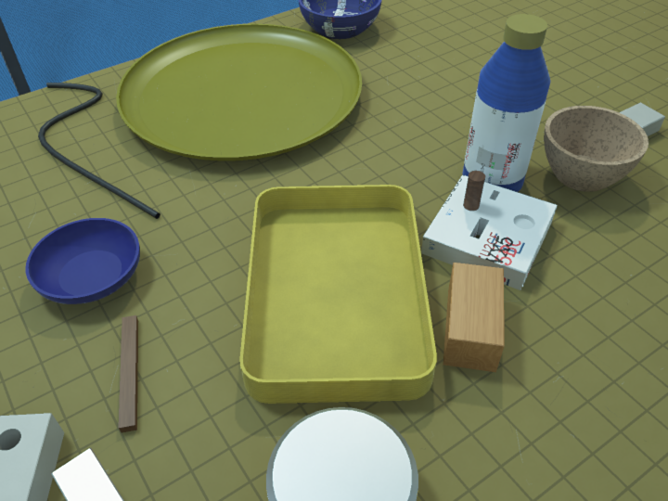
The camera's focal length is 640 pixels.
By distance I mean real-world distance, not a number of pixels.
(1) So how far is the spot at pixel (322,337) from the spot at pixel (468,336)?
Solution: Around 0.104 m
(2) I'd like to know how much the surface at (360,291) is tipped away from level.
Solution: Around 0 deg
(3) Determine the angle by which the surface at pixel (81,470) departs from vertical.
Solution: Around 90 deg
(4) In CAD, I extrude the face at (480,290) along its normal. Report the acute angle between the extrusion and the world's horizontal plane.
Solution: Around 90 deg
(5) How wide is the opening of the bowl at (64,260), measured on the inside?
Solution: Around 0.080 m
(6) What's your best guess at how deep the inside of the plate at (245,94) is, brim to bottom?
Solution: Around 0.013 m
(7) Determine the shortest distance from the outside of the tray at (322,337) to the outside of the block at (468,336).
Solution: Around 0.008 m
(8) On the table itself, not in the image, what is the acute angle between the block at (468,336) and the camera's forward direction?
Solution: Around 11 deg
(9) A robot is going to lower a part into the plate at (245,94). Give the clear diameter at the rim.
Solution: Around 0.247 m
